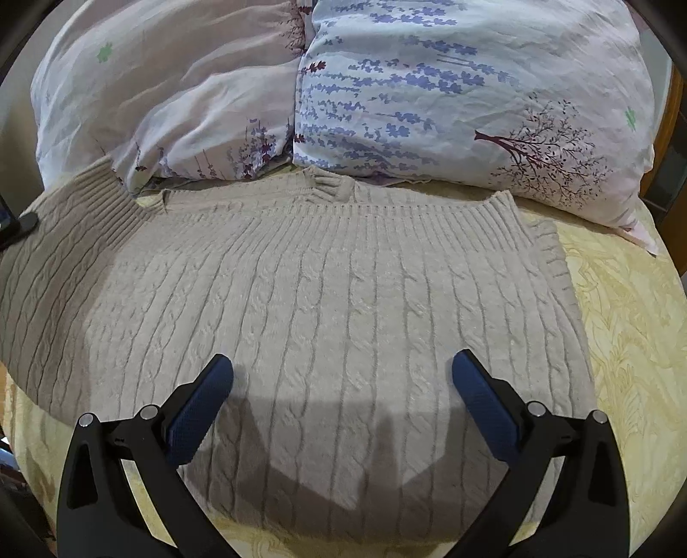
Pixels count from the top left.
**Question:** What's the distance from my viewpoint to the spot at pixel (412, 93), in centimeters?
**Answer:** 14.8 cm.

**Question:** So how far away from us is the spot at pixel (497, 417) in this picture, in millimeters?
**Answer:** 66 mm.

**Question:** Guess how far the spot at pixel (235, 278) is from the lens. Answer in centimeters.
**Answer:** 14.3 cm.

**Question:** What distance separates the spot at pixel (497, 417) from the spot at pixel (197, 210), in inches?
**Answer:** 10.2 in.

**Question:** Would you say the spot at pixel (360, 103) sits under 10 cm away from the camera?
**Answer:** No.

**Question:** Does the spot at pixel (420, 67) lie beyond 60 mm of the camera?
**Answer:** Yes.

